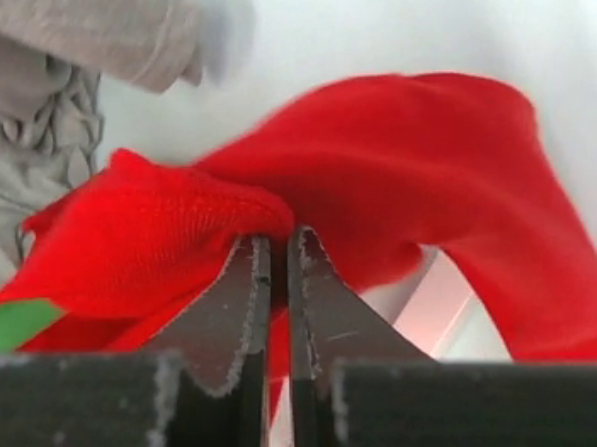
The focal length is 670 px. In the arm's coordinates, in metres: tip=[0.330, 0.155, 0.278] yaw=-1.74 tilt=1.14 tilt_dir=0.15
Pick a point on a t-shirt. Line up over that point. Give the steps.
T-shirt: pixel (164, 231)
Going straight down, the gripper lands at: (339, 243)
Offset right in the image ≈ -0.014 m
Offset up in the image ≈ 0.002 m
Image right, in the arm's axes = (cos(yaw), sin(yaw)) = (cos(-1.74), sin(-1.74)) = (-0.168, -0.986)
Image up, in the arm's axes = (-sin(yaw), cos(yaw)) = (0.986, -0.168)
Move = offset right × image right + offset up × image up = -0.014 × (-0.168, -0.986) + 0.002 × (0.986, -0.168) = (0.004, 0.013) m
Goal = tip + move = (0.330, 0.155) + (0.004, 0.013) = (0.334, 0.168) m
Length of the move = √(0.004² + 0.013²) = 0.014 m
Lined up before the move (within 0.02 m)? 0.014 < 0.02, so yes
